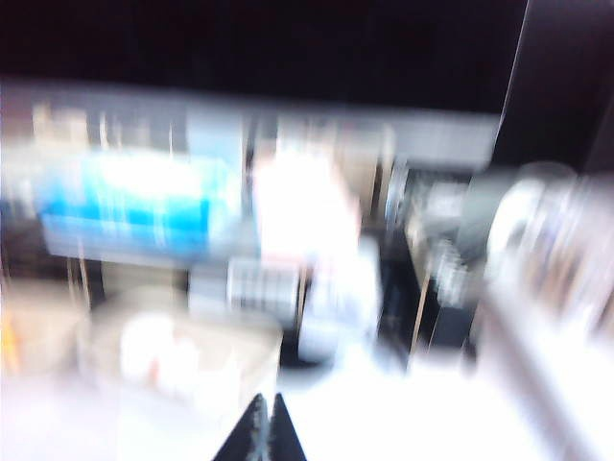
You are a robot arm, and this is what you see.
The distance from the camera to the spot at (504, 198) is 602 millimeters.
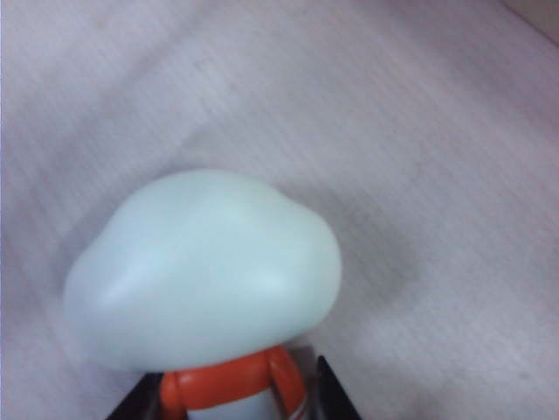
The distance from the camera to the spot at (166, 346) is 75 millimeters.
